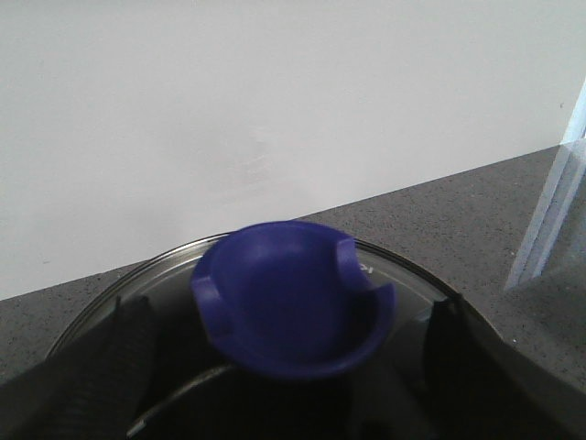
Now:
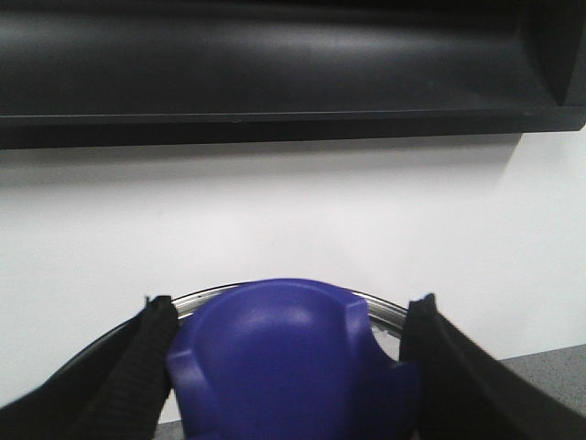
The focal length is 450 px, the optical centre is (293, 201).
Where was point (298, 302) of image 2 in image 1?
moved
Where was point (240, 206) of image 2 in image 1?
out of view
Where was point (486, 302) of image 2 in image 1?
[344, 135]
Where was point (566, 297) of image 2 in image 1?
[427, 126]
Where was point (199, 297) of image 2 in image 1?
moved
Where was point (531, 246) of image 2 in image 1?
[391, 65]
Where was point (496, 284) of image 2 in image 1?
[354, 114]
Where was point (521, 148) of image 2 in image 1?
out of view
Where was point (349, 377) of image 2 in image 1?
moved
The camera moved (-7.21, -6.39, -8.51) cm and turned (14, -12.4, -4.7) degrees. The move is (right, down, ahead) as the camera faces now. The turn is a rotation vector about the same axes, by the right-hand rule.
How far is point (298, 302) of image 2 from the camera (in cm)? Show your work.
Same point in image 1: it moved, so can't triangulate
Depth by eye ≈ 12.4 cm
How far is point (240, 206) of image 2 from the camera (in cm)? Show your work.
Same point in image 1: out of view, so can't triangulate
Depth by eye ≈ 41.2 cm
